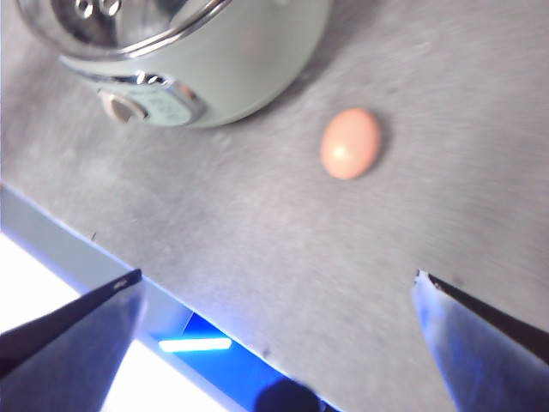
Prompt: Tell me if the egg near 352,141 is wider than 9.8 cm.
Response: No.

Prompt: distance from camera to the egg near 352,141? I need it in cm. A rough figure will do. Leave out the unit.
Response: 30

